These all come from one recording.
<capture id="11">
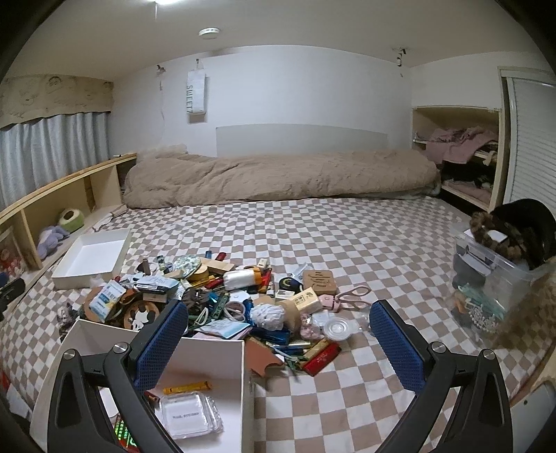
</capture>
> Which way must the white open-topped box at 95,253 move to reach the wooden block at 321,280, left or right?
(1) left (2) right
2
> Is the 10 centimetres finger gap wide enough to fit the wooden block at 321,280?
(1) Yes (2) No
1
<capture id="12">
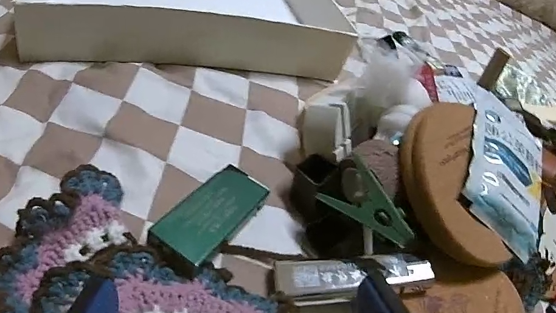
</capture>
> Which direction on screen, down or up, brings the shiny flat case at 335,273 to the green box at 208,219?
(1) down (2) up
2
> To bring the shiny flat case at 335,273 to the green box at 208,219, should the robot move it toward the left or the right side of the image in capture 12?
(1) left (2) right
1
